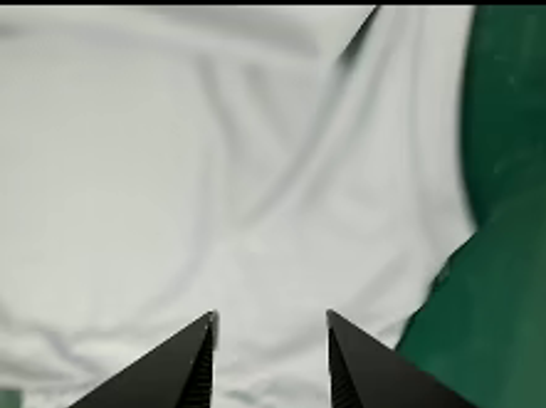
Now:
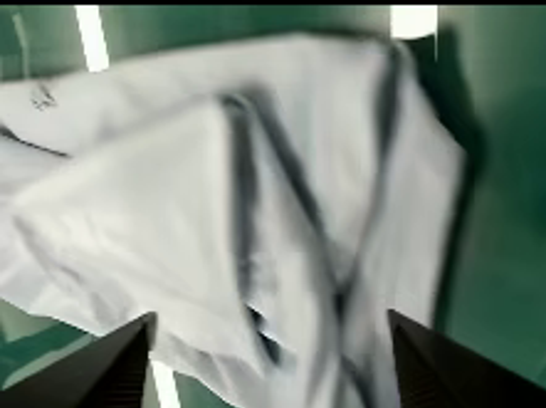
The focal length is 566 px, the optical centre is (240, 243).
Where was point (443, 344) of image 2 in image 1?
on the gripper
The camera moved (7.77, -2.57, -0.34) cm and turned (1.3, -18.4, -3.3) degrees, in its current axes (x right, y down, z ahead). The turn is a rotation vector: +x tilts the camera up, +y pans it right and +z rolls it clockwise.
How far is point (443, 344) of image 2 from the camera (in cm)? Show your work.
Same point in image 1: it moves with the camera, so can't triangulate
Depth ≈ 13.8 cm
